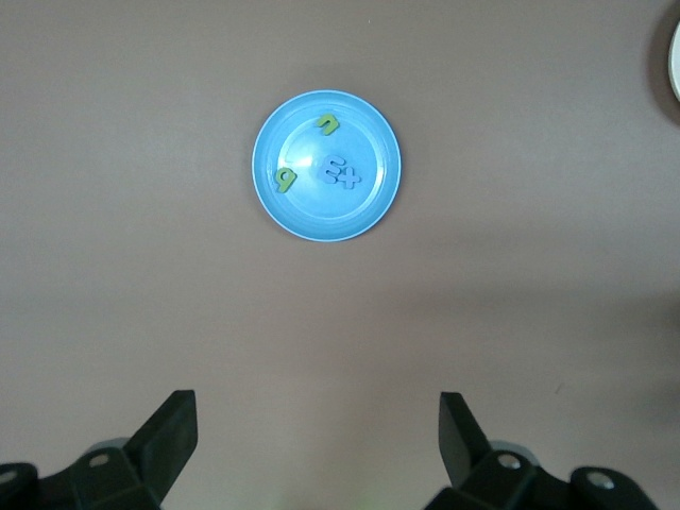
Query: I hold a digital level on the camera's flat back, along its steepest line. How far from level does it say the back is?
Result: 9°
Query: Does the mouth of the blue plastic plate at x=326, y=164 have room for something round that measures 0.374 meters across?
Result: no
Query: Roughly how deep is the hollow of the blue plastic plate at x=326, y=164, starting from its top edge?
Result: 0.018 meters
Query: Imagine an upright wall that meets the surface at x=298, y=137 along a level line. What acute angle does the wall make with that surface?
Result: 84°
